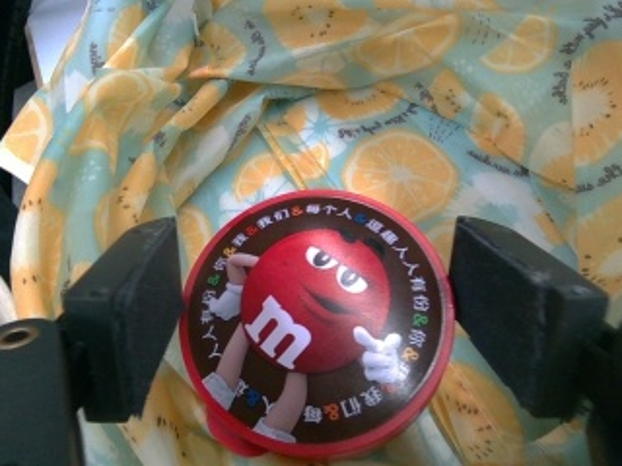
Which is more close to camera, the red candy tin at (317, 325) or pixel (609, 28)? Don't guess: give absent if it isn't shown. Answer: Comparing the red candy tin at (317, 325) and pixel (609, 28), the smaller distance from the camera belongs to the red candy tin at (317, 325).
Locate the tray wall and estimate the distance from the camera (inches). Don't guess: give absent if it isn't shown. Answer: absent
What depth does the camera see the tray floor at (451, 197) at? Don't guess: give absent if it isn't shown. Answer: absent
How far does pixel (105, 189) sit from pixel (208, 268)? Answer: The segment joining pixel (208, 268) and pixel (105, 189) has a length of 2.2 inches.
